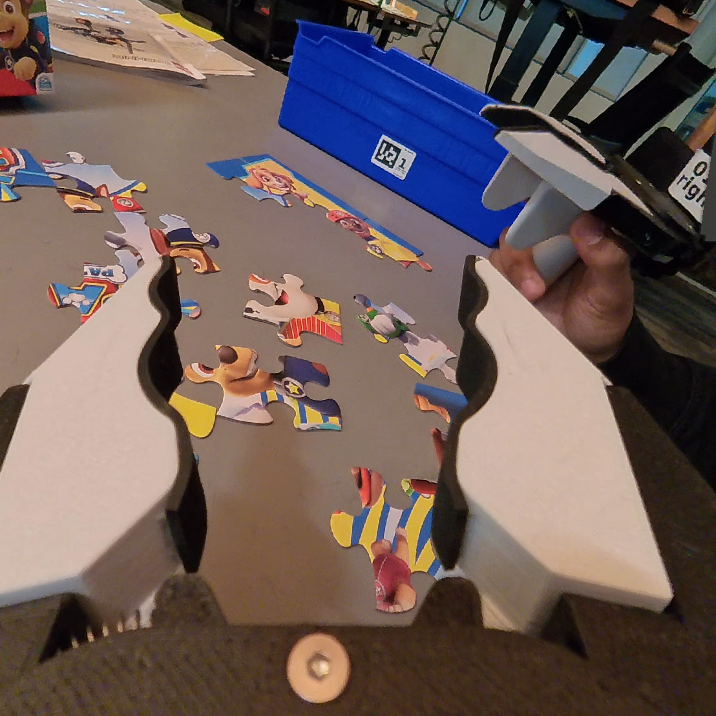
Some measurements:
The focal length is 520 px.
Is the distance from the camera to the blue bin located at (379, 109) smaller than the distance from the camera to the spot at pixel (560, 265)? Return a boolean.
false
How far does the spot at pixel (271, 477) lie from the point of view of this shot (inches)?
8.2
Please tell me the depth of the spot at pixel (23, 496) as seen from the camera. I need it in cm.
7.0
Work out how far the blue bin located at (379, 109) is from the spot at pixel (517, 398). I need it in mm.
471
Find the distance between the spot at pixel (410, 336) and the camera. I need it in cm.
33.3
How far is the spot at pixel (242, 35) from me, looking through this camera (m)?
2.207
